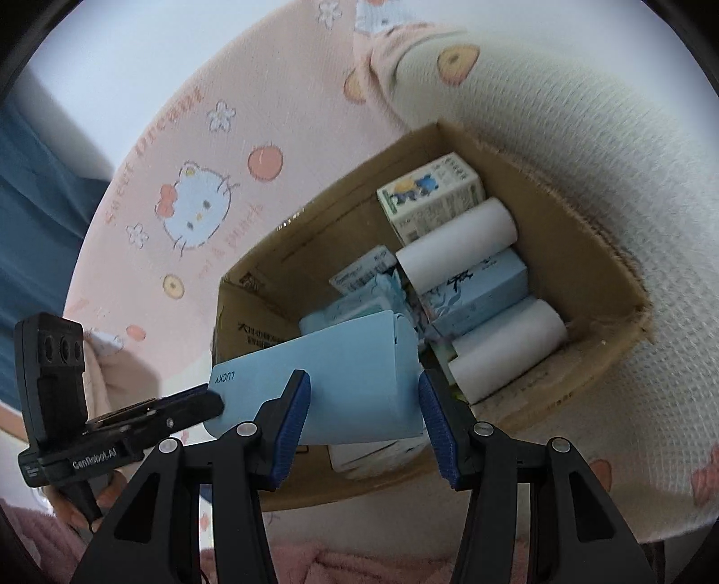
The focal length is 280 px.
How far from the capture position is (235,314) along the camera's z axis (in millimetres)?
284

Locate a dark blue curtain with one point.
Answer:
(36, 201)

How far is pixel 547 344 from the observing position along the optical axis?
0.616 ft

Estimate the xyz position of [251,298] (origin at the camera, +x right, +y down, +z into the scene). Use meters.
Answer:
(-0.134, -0.005, 0.318)

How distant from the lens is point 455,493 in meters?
0.244

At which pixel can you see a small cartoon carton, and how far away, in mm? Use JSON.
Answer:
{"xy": [432, 197], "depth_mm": 215}

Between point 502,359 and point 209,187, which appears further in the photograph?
point 209,187

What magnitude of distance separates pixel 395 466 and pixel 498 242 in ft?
0.617

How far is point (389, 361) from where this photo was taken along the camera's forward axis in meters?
0.117

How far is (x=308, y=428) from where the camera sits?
12.6 cm

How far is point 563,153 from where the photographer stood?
124mm

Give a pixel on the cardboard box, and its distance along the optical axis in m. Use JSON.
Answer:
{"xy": [598, 251], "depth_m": 0.111}

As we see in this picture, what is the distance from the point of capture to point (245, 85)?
330 mm

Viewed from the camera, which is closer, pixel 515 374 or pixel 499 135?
pixel 499 135

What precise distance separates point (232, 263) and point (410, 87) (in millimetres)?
465

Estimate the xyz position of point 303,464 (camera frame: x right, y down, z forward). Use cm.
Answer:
(-5.8, 15.9, 23.4)

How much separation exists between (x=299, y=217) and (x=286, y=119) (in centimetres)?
26.7

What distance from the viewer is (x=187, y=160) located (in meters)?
0.389

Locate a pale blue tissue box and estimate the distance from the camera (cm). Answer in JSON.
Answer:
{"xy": [480, 291], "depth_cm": 22.9}

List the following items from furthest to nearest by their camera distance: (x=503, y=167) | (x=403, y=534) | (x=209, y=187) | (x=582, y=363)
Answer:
1. (x=209, y=187)
2. (x=403, y=534)
3. (x=503, y=167)
4. (x=582, y=363)

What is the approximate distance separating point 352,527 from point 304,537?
9.3 centimetres
